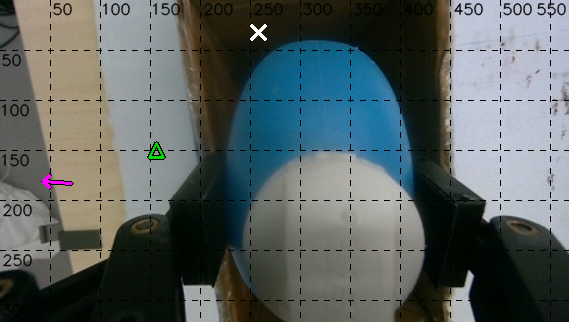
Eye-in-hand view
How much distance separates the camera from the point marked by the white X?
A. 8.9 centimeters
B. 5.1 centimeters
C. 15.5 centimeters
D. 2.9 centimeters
C.
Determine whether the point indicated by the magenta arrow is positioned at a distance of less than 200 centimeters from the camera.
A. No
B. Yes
B.
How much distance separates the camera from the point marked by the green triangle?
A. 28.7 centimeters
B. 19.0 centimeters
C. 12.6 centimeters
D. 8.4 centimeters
A.
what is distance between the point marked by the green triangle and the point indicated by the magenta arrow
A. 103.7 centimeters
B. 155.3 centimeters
A.
